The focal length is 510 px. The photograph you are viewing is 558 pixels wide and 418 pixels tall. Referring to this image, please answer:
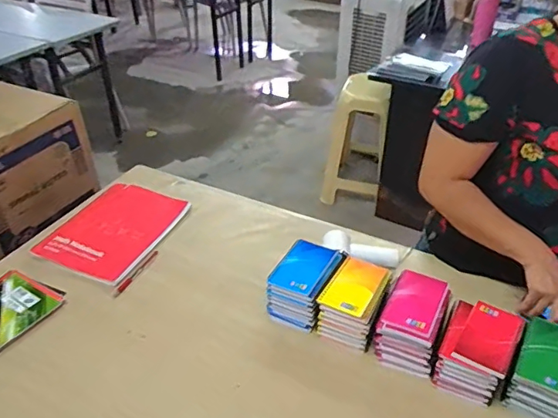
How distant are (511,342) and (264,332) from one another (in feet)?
1.487

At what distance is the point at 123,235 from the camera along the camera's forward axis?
1.229 meters

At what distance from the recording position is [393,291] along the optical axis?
94.8 centimetres

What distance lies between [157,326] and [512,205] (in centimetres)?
74.3

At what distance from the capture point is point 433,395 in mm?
873

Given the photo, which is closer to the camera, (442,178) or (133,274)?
(442,178)

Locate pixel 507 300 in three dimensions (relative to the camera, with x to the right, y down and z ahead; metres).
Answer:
(0.492, 0.197, 1.061)

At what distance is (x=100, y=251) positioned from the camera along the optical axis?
1.188 meters

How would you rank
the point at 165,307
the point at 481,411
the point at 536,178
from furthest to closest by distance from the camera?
the point at 165,307 > the point at 536,178 > the point at 481,411

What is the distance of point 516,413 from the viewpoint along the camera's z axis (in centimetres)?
83.2

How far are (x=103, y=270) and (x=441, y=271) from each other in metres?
0.776

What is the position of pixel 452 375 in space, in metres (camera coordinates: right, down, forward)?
(0.297, 0.285, 0.846)

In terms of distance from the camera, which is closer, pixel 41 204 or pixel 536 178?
pixel 536 178

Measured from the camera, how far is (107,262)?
1.172 m

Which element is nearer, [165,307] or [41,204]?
[165,307]

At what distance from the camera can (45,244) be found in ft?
3.916

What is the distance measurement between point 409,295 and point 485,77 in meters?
0.425

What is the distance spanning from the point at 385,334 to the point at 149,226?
25.67 inches

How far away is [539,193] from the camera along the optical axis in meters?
0.953

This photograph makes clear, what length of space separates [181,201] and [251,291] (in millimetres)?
390

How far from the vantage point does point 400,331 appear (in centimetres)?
87.2

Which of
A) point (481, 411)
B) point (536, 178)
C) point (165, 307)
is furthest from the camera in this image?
point (165, 307)

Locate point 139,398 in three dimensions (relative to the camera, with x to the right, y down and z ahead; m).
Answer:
(-0.248, 0.338, 0.921)
